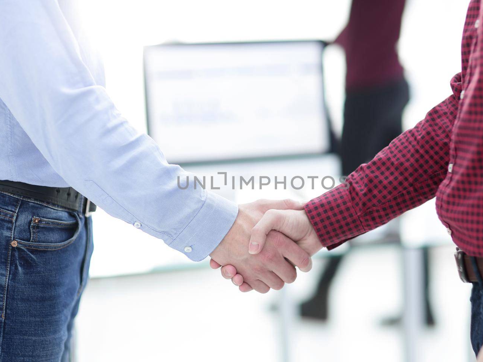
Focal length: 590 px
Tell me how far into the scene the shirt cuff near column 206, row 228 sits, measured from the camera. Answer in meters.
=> 0.971
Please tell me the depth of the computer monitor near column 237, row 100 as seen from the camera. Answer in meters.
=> 1.657
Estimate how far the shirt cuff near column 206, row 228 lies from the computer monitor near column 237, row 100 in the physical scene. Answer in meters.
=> 0.749
